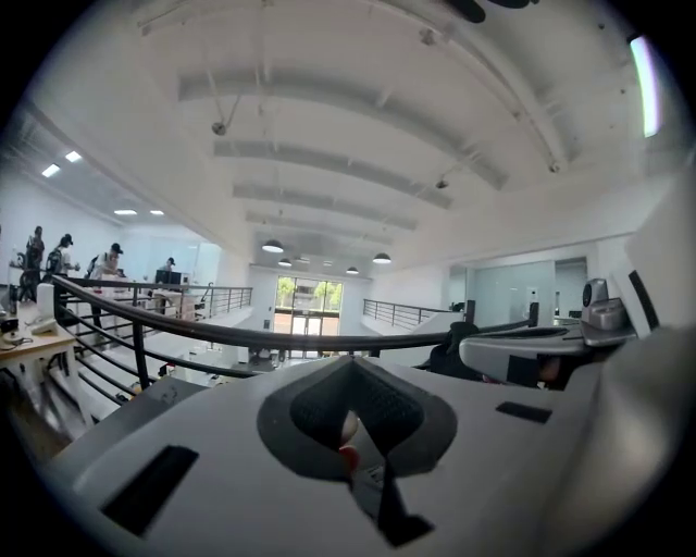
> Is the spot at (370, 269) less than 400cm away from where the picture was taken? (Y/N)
N
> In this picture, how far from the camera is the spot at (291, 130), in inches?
Close to 82.4in.
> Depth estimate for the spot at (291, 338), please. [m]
It's 0.764m away.
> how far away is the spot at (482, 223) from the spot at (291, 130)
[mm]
They're about 4175mm apart.
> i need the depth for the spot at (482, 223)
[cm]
Its depth is about 298.4cm.
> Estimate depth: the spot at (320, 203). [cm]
Depth: 422.7cm.
